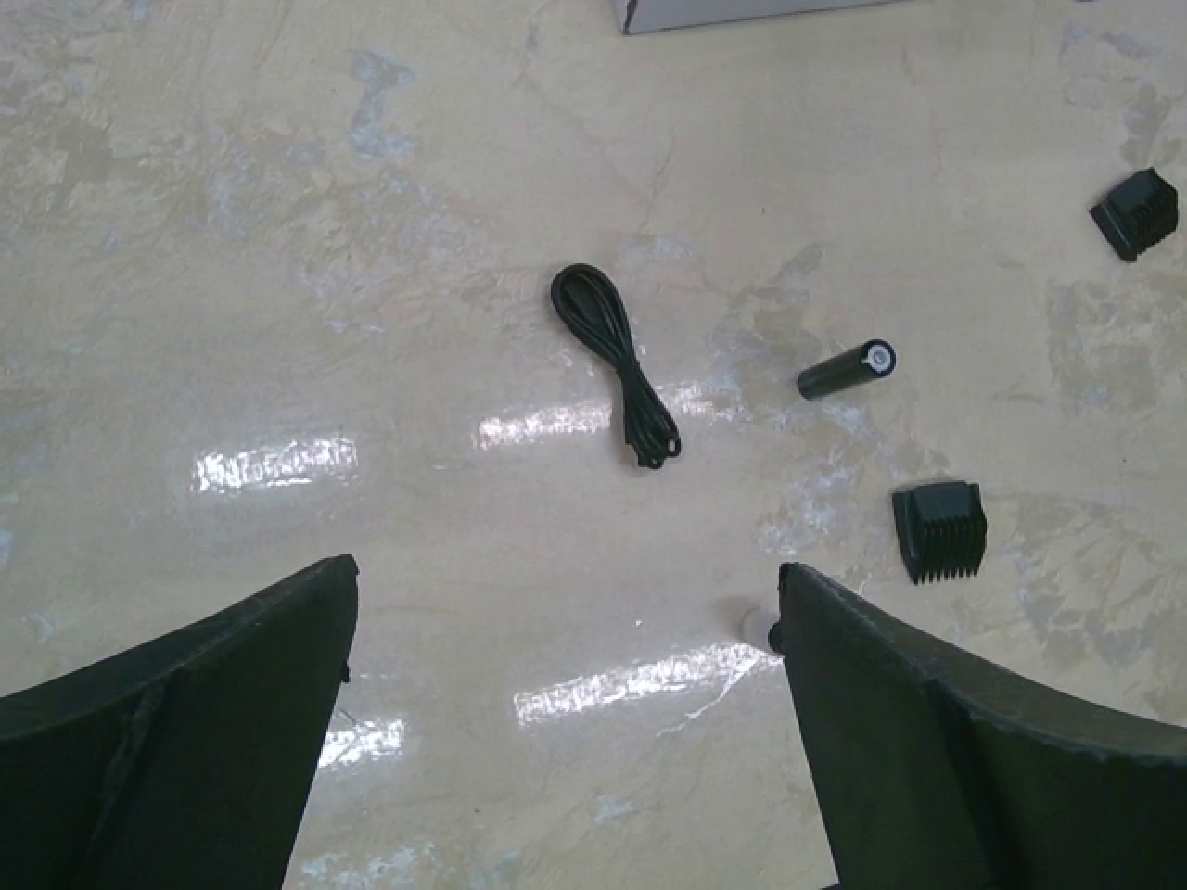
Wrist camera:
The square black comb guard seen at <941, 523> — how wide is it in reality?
5 cm.
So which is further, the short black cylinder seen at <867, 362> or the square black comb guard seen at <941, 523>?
The square black comb guard.
